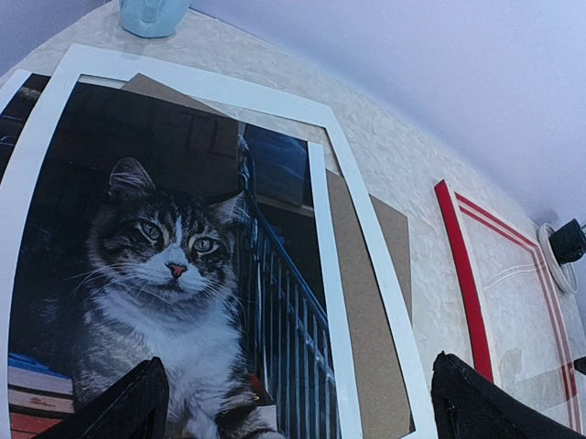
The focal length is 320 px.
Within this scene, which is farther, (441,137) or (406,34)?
(441,137)

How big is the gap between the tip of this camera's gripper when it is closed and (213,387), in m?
0.09

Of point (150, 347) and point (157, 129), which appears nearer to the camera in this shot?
point (150, 347)

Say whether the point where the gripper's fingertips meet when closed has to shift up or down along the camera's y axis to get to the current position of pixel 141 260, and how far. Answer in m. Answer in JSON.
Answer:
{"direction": "up", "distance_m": 0.028}

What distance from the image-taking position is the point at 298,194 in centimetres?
26.4

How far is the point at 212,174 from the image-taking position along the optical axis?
231 mm

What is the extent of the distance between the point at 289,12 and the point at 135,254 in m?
0.40

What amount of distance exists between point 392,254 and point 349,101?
23.7cm

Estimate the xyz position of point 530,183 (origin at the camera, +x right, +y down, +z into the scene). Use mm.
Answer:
(534, -83, 592)

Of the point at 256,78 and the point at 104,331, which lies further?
the point at 256,78

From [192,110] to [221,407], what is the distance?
226mm

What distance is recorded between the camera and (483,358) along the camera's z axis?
0.27 m

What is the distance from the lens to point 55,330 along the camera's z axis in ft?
0.41

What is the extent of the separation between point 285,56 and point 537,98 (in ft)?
1.48

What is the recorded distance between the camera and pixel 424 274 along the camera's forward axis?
302 millimetres

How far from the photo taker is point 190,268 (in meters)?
0.19

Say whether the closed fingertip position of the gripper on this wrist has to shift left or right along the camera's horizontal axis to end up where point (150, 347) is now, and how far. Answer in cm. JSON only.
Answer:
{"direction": "left", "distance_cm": 7.6}

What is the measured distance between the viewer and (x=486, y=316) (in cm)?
29.4

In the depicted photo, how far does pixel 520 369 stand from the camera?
0.31m

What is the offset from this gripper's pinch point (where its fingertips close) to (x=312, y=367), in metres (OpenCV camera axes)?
(0.011, 0.042, 0.095)

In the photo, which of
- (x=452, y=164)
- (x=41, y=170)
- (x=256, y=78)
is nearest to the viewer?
(x=41, y=170)

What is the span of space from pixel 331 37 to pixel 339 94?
0.318ft

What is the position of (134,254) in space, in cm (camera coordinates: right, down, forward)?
(-9.3, 2.0, 17.2)

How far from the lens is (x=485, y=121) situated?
49.7 centimetres

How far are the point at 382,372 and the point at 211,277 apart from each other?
0.14 metres

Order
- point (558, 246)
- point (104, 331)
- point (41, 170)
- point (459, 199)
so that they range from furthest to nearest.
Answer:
point (558, 246) → point (459, 199) → point (41, 170) → point (104, 331)

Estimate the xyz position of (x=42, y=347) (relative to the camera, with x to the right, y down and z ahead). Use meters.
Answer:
(-0.125, 0.063, 0.118)
